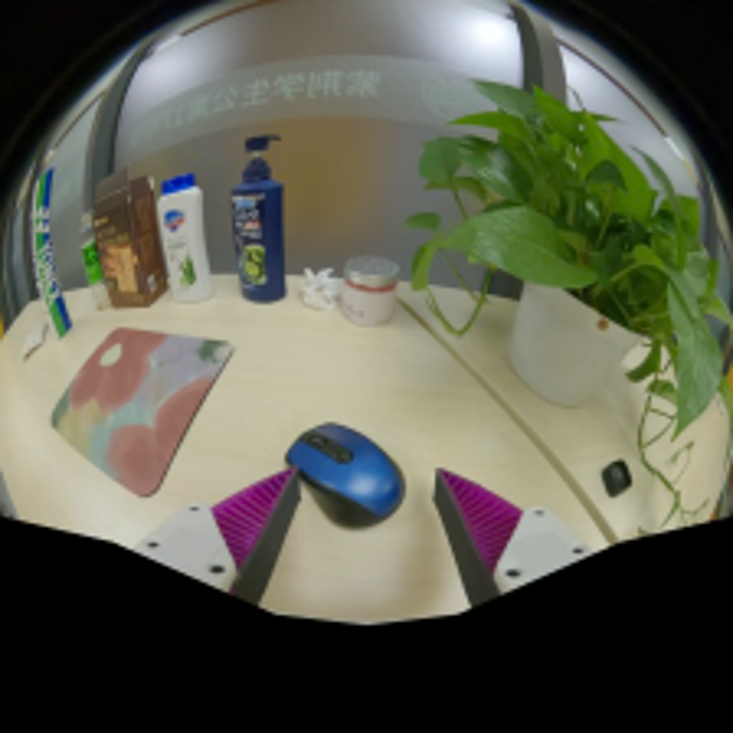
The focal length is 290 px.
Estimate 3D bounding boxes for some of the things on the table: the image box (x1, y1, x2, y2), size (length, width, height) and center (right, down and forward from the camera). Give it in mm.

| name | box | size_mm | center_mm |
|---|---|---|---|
| blue computer mouse | [285, 422, 406, 527] | [83, 49, 38] | [-15, 79, 193] |

